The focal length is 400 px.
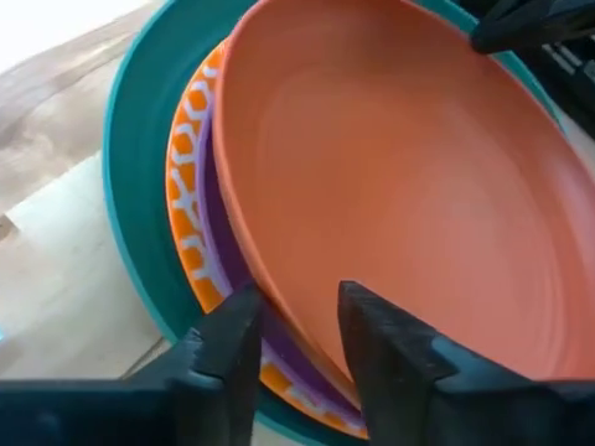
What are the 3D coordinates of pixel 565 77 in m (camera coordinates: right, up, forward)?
(0.192, 0.104, 0.303)

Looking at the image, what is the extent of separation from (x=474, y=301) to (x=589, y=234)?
6.9 cm

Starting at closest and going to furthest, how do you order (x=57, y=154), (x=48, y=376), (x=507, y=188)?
(x=48, y=376) → (x=57, y=154) → (x=507, y=188)

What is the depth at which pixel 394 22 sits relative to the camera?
7.78 inches

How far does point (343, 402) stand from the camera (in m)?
0.142

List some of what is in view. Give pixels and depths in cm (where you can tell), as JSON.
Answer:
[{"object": "purple plate", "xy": [236, 279]}, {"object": "orange plate", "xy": [409, 197], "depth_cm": 19.4}]

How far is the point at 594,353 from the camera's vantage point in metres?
0.172

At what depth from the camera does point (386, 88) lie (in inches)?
8.14

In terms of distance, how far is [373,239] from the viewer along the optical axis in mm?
177

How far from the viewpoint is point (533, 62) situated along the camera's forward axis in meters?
0.308

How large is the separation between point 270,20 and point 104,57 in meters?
0.099

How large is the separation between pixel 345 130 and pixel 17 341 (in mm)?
166

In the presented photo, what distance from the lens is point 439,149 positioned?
0.209 meters

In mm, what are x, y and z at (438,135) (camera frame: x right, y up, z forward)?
(71, 45, 212)

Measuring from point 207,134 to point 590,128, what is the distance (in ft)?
0.967

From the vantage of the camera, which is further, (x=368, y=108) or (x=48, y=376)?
(x=368, y=108)

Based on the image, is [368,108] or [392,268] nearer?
[392,268]

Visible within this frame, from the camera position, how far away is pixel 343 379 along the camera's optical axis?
111mm
